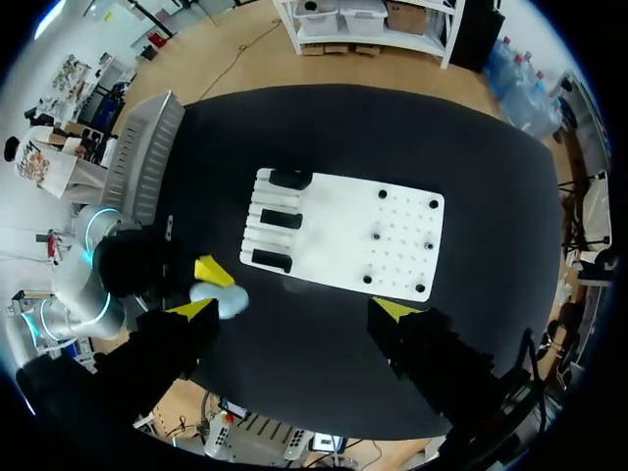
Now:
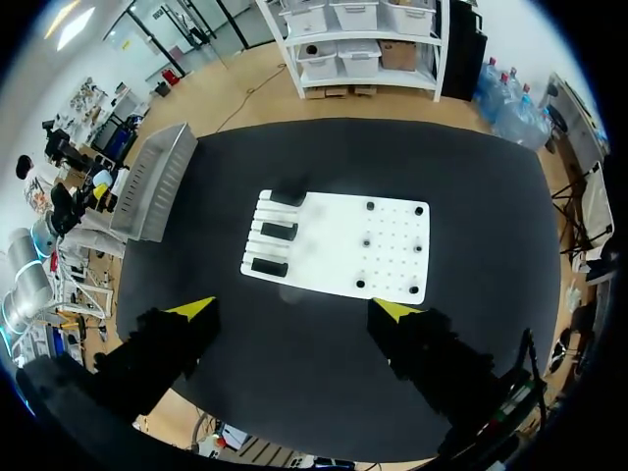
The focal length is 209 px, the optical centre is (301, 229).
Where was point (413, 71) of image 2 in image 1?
[421, 35]
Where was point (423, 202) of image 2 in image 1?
[438, 194]
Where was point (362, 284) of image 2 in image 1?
[369, 279]
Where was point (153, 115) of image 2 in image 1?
[140, 80]
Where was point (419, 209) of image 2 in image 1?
[434, 202]
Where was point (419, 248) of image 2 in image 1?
[430, 245]
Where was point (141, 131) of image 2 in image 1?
[128, 99]
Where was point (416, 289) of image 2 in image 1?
[422, 288]
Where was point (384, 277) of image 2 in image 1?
[391, 273]
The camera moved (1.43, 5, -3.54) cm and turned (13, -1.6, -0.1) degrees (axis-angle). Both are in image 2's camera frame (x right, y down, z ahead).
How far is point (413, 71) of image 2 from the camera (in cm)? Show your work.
Same point in image 1: (421, 35)
Lens distortion: too large to triangulate
Depth by eye ≈ 110.0 cm
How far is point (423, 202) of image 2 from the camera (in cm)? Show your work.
Same point in image 1: (438, 194)
Lens distortion: too large to triangulate
Depth by eye ≈ 28.9 cm
